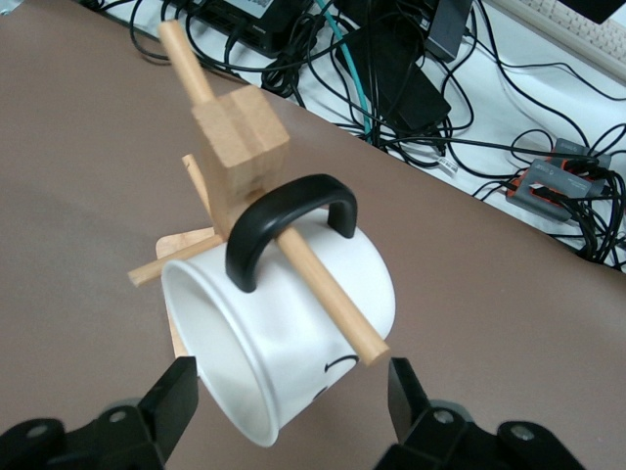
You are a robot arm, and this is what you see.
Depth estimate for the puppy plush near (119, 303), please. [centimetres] No puppy plush in this image.
